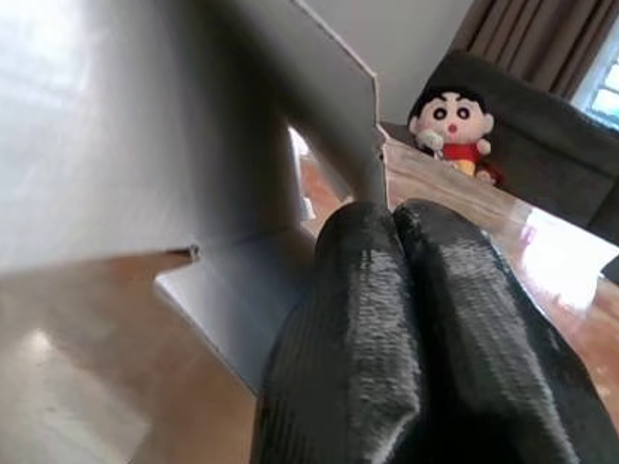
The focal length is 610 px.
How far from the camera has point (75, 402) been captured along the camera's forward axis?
0.592ft

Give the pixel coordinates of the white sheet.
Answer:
[18, 91]

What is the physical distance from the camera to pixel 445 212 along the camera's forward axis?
0.081 m

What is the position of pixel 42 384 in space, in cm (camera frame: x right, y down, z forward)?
(-8.3, 4.7, 18.4)

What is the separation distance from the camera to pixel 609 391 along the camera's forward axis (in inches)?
14.12

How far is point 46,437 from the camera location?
164 mm

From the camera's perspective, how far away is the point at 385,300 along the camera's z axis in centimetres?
6.2

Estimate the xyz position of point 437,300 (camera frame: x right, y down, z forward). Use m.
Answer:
(0.014, 0.007, 0.064)

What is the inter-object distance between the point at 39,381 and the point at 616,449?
0.568ft

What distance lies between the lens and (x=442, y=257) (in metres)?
0.069

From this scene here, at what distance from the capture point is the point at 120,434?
0.576ft

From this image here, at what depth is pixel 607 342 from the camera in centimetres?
43.7
